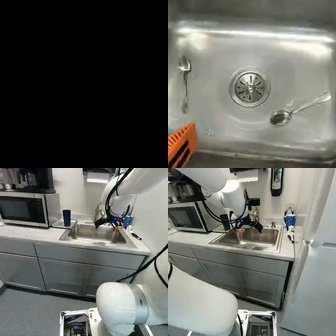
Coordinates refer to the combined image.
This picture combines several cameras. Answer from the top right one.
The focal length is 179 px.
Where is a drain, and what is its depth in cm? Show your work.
Position in the image: (250, 87)
Edge pixels: (229, 89), (269, 89)
Size in the image = 269 − 229 = 40 px
Real size ≈ 10.8 cm
Distance from the camera = focal length × real size / size in the image = 179 × 10.8 / 40 = 48.3 cm
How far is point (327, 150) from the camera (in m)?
0.43
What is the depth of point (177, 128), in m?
0.46
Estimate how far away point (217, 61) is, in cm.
50.5
